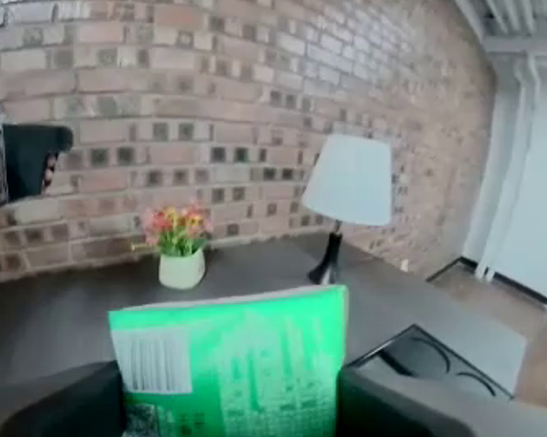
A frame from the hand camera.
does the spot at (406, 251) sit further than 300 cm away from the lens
No.
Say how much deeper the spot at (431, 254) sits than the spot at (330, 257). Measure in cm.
~148.4 cm.
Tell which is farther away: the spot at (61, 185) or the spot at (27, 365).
The spot at (61, 185).
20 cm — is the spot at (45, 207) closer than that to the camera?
No.
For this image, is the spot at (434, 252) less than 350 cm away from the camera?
Yes.
